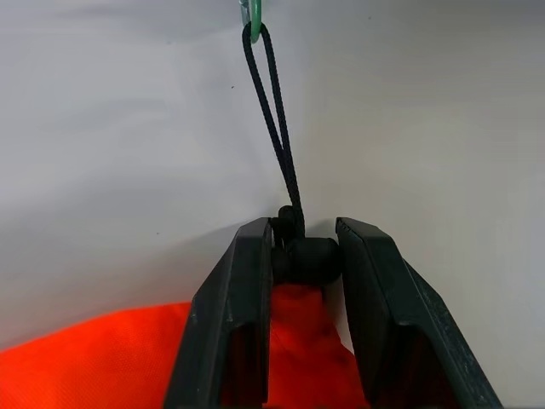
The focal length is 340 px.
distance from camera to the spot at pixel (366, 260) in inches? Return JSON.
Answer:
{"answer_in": 2.8}
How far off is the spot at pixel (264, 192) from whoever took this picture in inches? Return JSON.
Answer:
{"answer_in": 4.4}
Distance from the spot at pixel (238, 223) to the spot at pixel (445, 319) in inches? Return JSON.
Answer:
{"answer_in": 2.6}
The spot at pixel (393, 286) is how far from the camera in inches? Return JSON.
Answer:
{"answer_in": 2.6}
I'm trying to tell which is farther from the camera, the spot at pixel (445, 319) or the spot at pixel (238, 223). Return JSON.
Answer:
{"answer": "spot at pixel (238, 223)"}
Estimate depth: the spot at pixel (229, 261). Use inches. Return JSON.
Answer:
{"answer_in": 2.9}
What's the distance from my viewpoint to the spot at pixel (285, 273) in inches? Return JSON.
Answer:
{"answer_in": 3.6}
